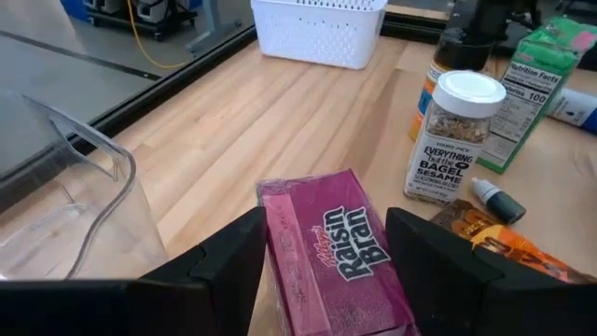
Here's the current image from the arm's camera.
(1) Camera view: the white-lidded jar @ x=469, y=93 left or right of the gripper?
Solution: Right
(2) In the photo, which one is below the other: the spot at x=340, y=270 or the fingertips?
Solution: The spot at x=340, y=270
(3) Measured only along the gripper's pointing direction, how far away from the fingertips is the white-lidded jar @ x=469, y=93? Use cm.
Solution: 10.9 centimeters
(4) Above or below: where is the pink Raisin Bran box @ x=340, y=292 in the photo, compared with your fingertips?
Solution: Below
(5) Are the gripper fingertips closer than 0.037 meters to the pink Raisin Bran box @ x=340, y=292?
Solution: Yes
